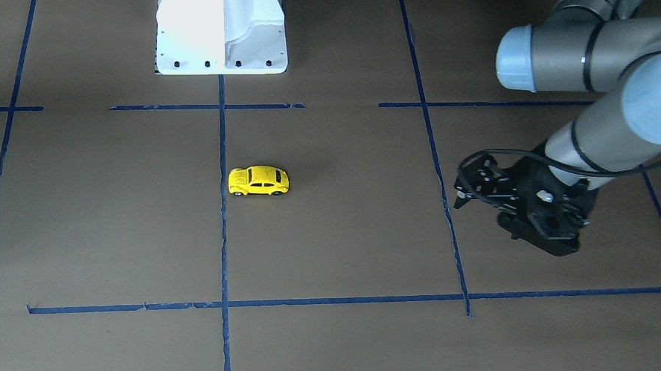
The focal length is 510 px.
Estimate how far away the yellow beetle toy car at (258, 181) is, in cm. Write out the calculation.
Real span ≈ 10.8 cm
Endpoints: (227, 182), (288, 180)
Span in the image = √((288 − 227)² + (182 − 180)²) = 61 px
Distance from the camera = focal length × real span / span in the image = 510 × 10.8 / 61 = 90.3 cm
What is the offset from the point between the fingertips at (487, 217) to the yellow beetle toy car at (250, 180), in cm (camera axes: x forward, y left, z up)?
16.8, 33.9, 7.3
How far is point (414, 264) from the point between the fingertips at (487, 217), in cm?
17.7
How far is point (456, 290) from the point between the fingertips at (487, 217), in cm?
17.7
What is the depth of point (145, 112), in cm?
97.7
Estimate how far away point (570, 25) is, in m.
0.568
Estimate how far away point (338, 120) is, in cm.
99.6
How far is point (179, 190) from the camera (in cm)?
91.7
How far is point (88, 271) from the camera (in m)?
0.846
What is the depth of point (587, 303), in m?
0.861
